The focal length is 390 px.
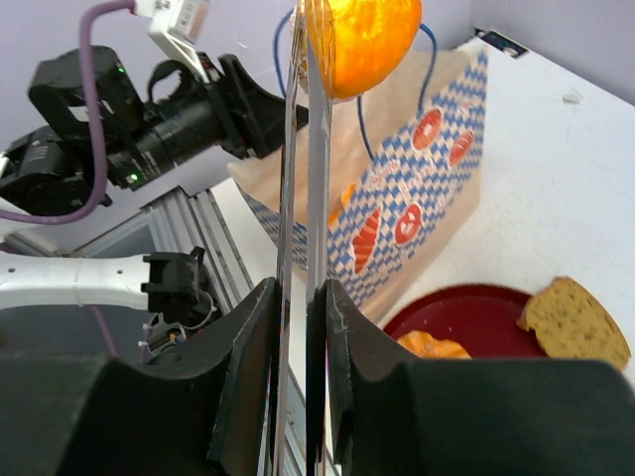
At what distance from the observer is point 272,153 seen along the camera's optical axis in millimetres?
415

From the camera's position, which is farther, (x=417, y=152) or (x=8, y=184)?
(x=417, y=152)

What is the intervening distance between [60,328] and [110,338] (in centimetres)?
13.6

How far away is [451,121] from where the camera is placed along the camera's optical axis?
0.423m

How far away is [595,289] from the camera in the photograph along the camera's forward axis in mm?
509

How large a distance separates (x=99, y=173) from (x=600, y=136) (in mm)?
721

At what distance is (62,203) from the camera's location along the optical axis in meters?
0.355

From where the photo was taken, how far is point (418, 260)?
0.523m

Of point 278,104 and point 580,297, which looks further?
point 580,297

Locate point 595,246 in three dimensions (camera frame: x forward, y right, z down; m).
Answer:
(0.538, 0.389, 0.004)

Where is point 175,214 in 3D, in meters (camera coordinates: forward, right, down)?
(0.805, -0.297, -0.060)

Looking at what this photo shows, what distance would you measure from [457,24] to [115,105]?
2.686 ft

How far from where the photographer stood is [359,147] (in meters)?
0.567

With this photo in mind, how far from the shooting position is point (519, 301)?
1.698 feet

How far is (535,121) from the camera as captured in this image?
67.5cm

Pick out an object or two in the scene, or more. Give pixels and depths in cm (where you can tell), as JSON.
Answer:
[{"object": "round dark-red plate", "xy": [466, 315], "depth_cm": 53.4}, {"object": "speckled tan bread slice", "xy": [575, 322], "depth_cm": 44.7}, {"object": "glossy round orange toy roll", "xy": [363, 41]}]

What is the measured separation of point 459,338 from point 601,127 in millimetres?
439

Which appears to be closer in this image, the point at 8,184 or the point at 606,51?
the point at 8,184
